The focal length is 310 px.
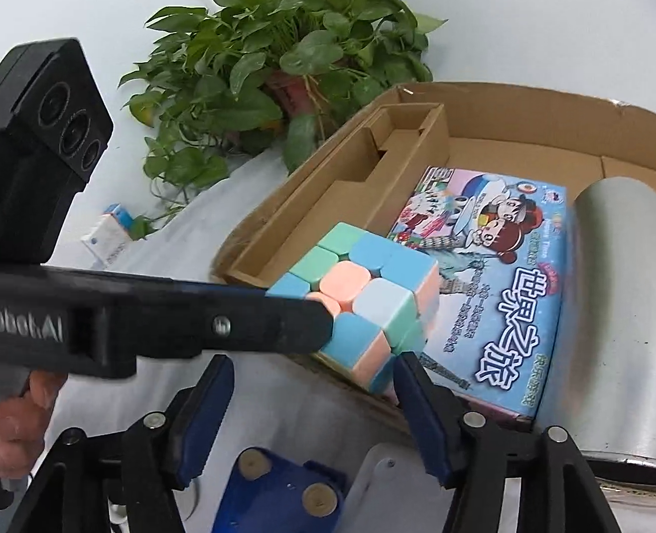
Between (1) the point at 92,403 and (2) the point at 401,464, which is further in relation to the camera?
(1) the point at 92,403

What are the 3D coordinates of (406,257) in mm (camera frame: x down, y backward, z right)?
(-3, -114, 30)

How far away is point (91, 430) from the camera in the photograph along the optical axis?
16.6cm

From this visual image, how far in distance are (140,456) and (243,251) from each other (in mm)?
154

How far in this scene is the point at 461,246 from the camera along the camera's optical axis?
158 millimetres

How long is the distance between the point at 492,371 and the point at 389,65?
341 millimetres

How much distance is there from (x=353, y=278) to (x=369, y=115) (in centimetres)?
21.6

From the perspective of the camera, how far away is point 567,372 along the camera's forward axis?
0.303 feet

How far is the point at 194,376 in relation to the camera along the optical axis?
0.186 meters

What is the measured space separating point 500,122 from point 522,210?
0.574ft

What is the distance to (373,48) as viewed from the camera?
0.938 feet

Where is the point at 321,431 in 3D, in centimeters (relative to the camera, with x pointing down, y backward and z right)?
(8.7, -14.6, -0.2)

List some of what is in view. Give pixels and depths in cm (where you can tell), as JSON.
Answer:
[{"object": "cube", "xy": [361, 305], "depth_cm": 10.5}, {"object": "potted plant", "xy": [281, 44]}]

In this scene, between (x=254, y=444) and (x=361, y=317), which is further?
(x=254, y=444)

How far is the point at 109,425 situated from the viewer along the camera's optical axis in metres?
0.169

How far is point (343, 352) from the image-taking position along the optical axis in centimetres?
9.6

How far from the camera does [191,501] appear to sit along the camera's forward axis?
127 millimetres
